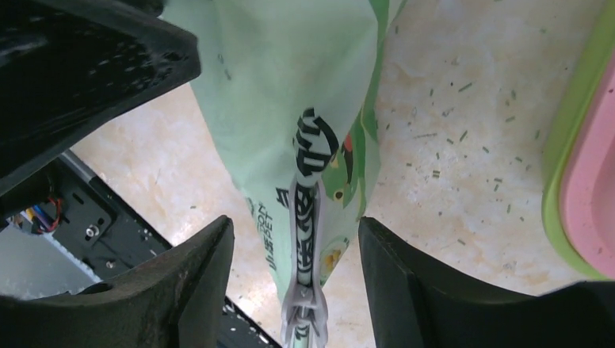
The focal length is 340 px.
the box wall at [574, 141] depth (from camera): 18.1 centimetres
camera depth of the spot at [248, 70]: 13.1 centimetres
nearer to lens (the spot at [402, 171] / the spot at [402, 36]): the spot at [402, 36]
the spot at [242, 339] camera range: 42.0 centimetres
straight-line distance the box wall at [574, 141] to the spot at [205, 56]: 19.1 centimetres
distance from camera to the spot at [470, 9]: 24.0 centimetres
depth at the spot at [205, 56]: 13.2 centimetres
